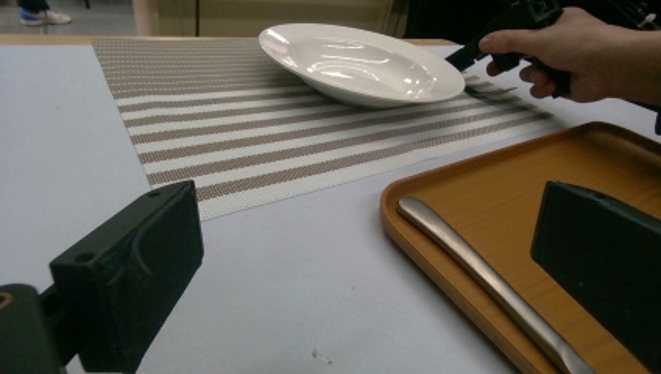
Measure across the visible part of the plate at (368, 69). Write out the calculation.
Physical size ~ 19.2 cm
Opposite edges: (263, 48), (463, 88)
Apparent size = sqrt((463 - 263)**2 + (88 - 48)**2) = 204 px
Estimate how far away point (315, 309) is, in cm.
15.1
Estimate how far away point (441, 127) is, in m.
0.330
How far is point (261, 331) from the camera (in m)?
0.139
